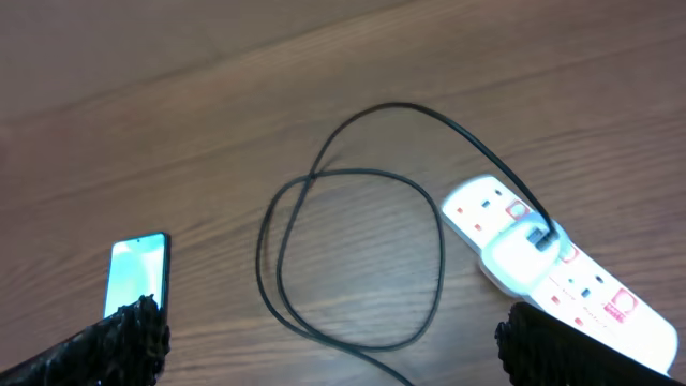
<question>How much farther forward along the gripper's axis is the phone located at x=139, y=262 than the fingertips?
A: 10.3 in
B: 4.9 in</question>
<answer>A: 10.3 in</answer>
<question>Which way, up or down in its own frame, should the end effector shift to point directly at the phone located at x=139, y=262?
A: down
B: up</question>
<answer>A: down</answer>
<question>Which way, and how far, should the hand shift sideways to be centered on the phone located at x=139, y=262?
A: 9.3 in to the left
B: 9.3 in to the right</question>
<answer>A: 9.3 in to the left</answer>
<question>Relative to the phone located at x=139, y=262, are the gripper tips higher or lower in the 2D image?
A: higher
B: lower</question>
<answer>B: lower</answer>
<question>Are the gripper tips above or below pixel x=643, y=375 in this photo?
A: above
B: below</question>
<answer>A: above</answer>
